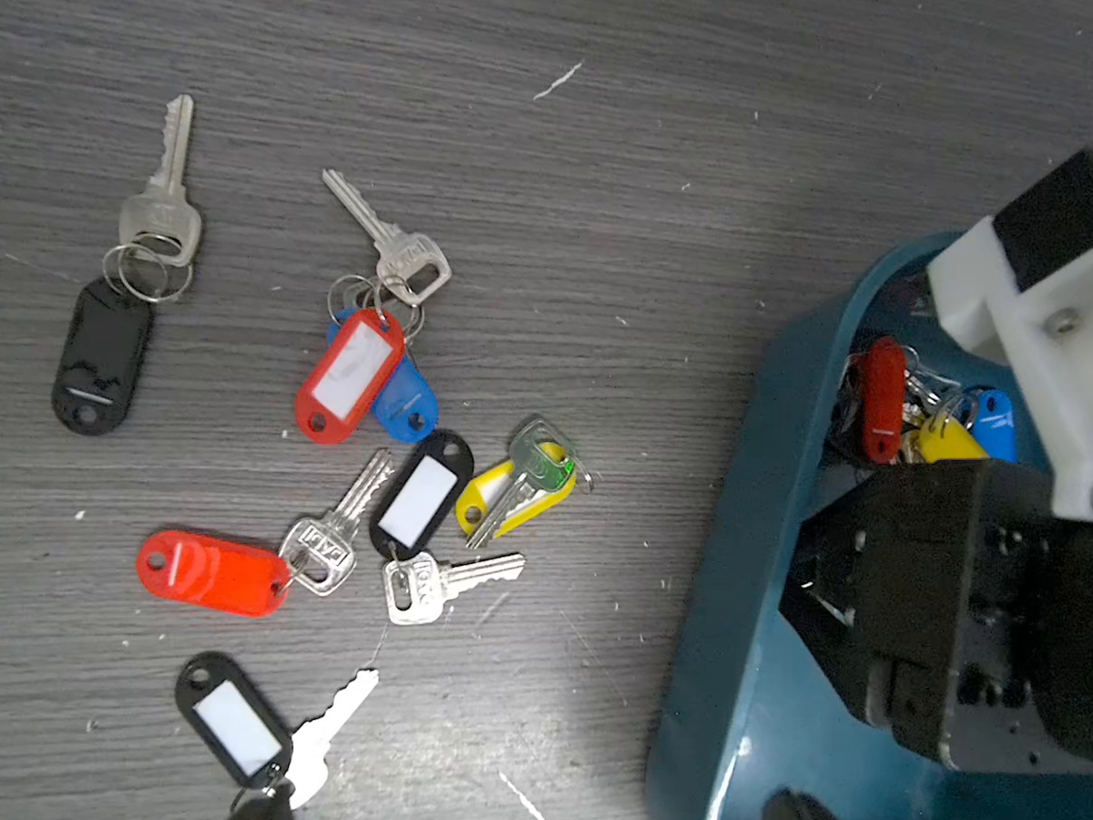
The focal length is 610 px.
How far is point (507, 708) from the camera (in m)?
0.235
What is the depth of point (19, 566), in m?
0.198
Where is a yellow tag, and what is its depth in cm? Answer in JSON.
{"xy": [485, 488], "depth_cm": 22.8}
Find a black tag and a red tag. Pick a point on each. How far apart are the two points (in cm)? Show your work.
Black tag: pixel (431, 480), depth ≈ 22.3 cm
Red tag: pixel (333, 401), depth ≈ 21.0 cm
Difference across the image ≈ 4.1 cm
Depth difference = 22.3 - 21.0 = 1.3 cm
Total distance = √(difference across the image² + depth difference²) = √(4.1² + 1.3²) = 4.3 cm
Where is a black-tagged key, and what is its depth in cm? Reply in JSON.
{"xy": [109, 324], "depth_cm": 19.8}
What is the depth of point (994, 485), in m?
0.137
